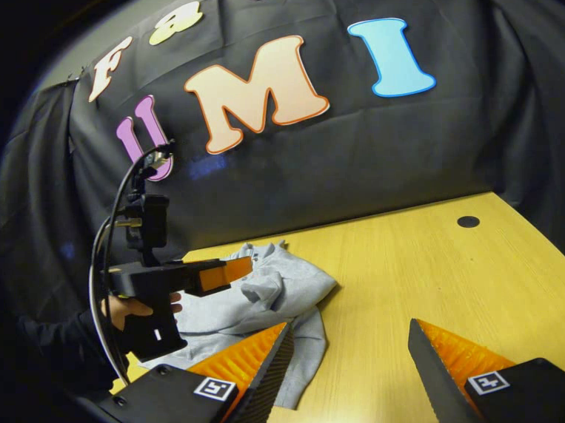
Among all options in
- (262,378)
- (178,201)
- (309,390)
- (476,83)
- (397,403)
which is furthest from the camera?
(178,201)

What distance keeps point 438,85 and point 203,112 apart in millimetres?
670

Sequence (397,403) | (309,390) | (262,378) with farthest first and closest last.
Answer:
(309,390)
(397,403)
(262,378)

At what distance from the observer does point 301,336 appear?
1.096 feet

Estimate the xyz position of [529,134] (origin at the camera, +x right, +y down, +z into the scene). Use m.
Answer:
(0.671, -0.289, 0.364)

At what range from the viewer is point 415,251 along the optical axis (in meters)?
0.414

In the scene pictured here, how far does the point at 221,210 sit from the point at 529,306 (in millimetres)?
847

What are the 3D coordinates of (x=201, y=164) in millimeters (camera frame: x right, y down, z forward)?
(-271, -173, 736)

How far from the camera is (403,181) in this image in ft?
1.841

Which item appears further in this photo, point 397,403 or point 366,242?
point 366,242

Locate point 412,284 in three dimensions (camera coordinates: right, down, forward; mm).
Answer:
(215, 142, 341)

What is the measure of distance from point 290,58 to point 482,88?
53.1 centimetres

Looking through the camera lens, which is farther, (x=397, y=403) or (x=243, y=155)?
(x=243, y=155)

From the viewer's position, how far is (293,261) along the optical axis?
55.0 centimetres

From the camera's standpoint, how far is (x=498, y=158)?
43.5 centimetres

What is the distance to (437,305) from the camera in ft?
0.896

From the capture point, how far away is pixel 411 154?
52.6 cm

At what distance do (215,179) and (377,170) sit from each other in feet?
1.619

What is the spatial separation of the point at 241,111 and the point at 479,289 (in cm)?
73.7

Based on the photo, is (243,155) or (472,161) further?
(243,155)

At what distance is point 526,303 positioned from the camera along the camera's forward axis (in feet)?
0.569

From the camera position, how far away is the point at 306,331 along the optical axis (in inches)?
13.28

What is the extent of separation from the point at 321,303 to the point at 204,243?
24.16 inches
